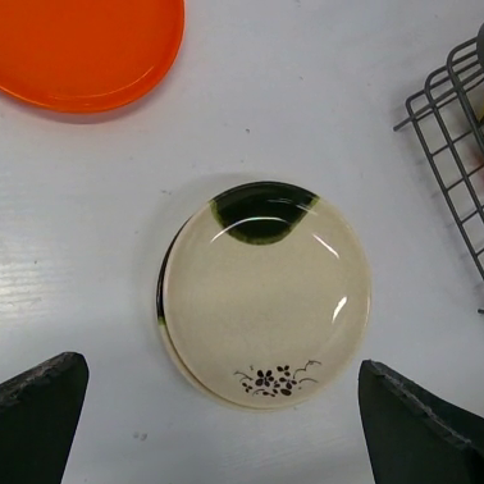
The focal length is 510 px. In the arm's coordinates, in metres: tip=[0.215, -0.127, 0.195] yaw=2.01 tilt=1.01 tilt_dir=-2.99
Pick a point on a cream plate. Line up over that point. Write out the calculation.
Cream plate: pixel (263, 288)
Going straight down, the gripper lands at: (112, 356)
Offset right in the image: about 0.101 m
Offset up in the image: about 0.048 m
Image right, in the arm's axes = (cos(yaw), sin(yaw)) = (cos(2.01), sin(2.01)) = (-0.425, 0.905)
Image up, in the arm's axes = (-sin(yaw), cos(yaw)) = (-0.905, -0.425)
Move = offset right * image right + offset up * image up = 0.101 * (-0.425, 0.905) + 0.048 * (-0.905, -0.425) = (-0.086, 0.071) m
Goal = tip + move = (0.215, -0.127) + (-0.086, 0.071) = (0.129, -0.056) m
Length of the move = sqrt((-0.086)^2 + 0.071^2) = 0.112 m
Lined up already (within 0.02 m)? 0.112 >= 0.02, so no
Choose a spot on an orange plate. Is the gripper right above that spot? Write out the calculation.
Orange plate: pixel (76, 56)
Going straight down, the gripper lands at: (112, 356)
Offset right in the image: about -0.029 m
Offset up in the image: about 0.184 m
Image right, in the arm's axes = (cos(yaw), sin(yaw)) = (cos(2.01), sin(2.01)) = (-0.425, 0.905)
Image up, in the arm's axes = (-sin(yaw), cos(yaw)) = (-0.905, -0.425)
Move = offset right * image right + offset up * image up = -0.029 * (-0.425, 0.905) + 0.184 * (-0.905, -0.425) = (-0.154, -0.104) m
Goal = tip + move = (0.215, -0.127) + (-0.154, -0.104) = (0.061, -0.231) m
Length of the move = sqrt((-0.154)^2 + (-0.104)^2) = 0.186 m
Lined up (within 0.02 m)? 0.186 >= 0.02, so no
